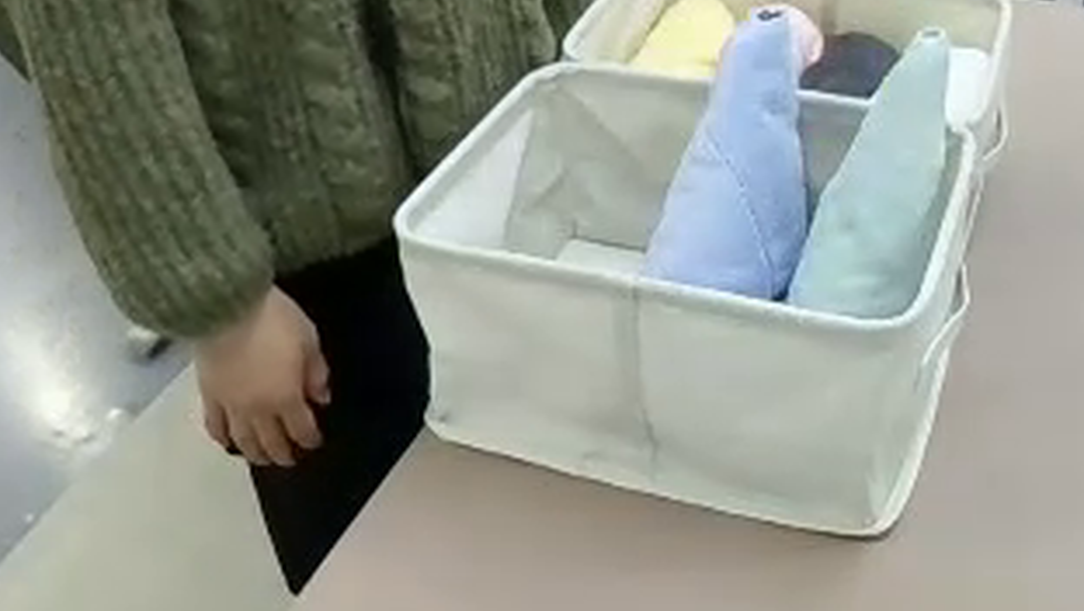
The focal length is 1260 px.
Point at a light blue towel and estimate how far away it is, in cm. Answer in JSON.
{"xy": [734, 213], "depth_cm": 66.5}
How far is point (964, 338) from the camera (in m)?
0.780
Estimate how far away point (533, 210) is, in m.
0.809
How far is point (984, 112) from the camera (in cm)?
76.6
